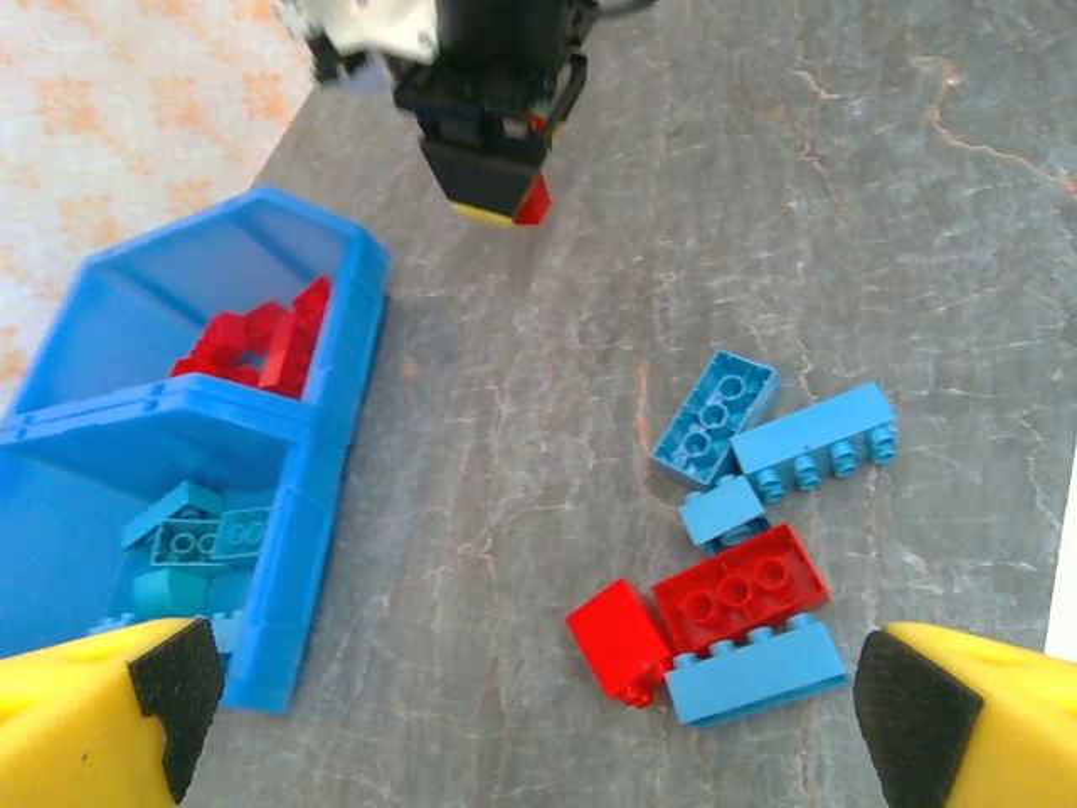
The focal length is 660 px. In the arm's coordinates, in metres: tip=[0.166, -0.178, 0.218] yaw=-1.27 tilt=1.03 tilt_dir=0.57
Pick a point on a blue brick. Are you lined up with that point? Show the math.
Blue brick: at (754, 674)
Spot straight below the gripper: (773, 735)
Error right in the picture ≈ 0.001 m
Error up in the picture ≈ 0.019 m
Picture right, in the arm's axes = (cos(yaw), sin(yaw)) = (cos(-1.27), sin(-1.27)) = (0.296, -0.955)
Picture up, in the arm's axes = (-sin(yaw), cos(yaw)) = (0.955, 0.296)
Move = error right × picture right + error up × picture up = 0.001 × (0.296, -0.955) + 0.019 × (0.955, 0.296) = (0.018, 0.005) m
Goal = tip + move = (0.166, -0.178) + (0.018, 0.005) = (0.184, -0.173) m
Length of the move = √(0.018² + 0.005²) = 0.019 m
Lined up (within 0.02 m)? 0.019 < 0.02, so yes
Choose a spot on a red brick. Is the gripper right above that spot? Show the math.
Red brick: at (741, 584)
Spot straight below the gripper: (773, 735)
Error right in the picture ≈ -0.001 m
Error up in the picture ≈ 0.056 m
Picture right, in the arm's axes = (cos(yaw), sin(yaw)) = (cos(-1.27), sin(-1.27)) = (0.296, -0.955)
Picture up, in the arm's axes = (-sin(yaw), cos(yaw)) = (0.955, 0.296)
Move = error right × picture right + error up × picture up = -0.001 × (0.296, -0.955) + 0.056 × (0.955, 0.296) = (0.053, 0.018) m
Goal = tip + move = (0.166, -0.178) + (0.053, 0.018) = (0.219, -0.160) m
Length of the move = √(0.053² + 0.018²) = 0.056 m
Lined up (within 0.02 m)? 0.056 ≥ 0.02, so no
